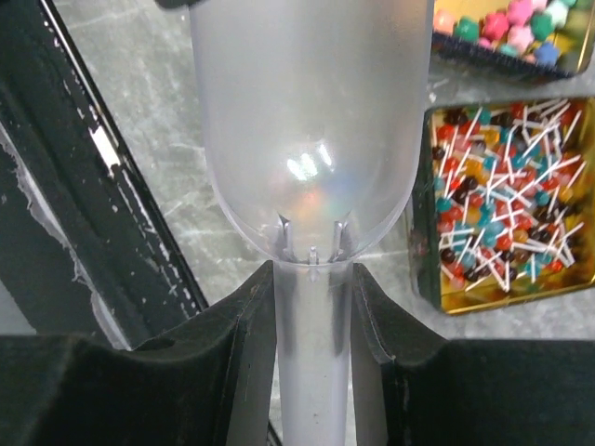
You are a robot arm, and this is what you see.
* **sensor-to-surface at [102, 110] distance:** 32.0 cm.
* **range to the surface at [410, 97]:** 10.8 cm.
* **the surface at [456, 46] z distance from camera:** 30.5 cm.
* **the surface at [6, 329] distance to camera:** 32.7 cm.
